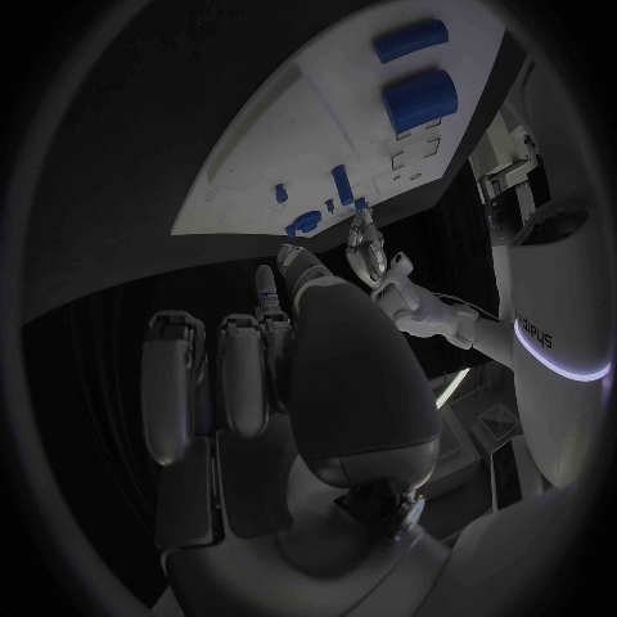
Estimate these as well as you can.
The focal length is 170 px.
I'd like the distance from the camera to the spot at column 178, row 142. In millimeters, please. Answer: 89
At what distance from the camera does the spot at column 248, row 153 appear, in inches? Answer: 4.5
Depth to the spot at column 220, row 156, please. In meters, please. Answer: 0.114
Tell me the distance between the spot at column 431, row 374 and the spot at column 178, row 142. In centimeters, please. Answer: 163.1
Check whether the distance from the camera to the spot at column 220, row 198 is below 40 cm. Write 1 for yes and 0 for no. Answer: 1
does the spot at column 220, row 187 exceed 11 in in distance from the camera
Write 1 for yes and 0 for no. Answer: 0
